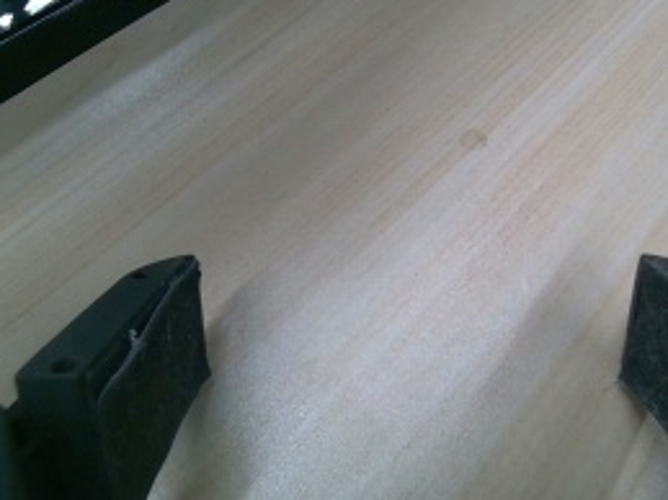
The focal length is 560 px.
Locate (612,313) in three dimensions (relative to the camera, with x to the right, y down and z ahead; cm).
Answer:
(5.3, 1.2, 10.4)

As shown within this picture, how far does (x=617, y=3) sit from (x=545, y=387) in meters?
0.11

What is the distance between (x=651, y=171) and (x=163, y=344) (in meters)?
0.11

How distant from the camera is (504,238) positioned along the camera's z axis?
0.12 meters

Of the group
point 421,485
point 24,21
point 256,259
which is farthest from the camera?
point 24,21

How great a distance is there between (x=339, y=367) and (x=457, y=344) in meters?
0.02

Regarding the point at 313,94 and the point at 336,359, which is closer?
the point at 336,359

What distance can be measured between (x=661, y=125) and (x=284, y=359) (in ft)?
0.34

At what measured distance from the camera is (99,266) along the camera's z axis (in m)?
0.12

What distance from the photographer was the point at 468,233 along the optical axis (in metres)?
0.12

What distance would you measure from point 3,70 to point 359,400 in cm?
11.3

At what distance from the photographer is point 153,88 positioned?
0.462 feet

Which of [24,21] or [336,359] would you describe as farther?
[24,21]

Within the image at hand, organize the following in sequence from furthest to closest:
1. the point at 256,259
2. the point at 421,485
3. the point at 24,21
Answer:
the point at 24,21, the point at 256,259, the point at 421,485

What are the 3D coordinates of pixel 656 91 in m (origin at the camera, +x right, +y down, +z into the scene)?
(0.079, -0.039, 0.134)

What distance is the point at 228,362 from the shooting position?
0.11m

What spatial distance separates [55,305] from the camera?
0.371 ft

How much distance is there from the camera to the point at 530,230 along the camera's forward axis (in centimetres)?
11.5

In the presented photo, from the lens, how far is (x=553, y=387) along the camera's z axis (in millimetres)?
98

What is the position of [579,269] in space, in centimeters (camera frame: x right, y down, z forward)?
(4.9, 0.4, 11.0)

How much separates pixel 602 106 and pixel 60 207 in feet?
0.42

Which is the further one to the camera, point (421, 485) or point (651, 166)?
point (651, 166)

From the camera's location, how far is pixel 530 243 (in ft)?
0.37
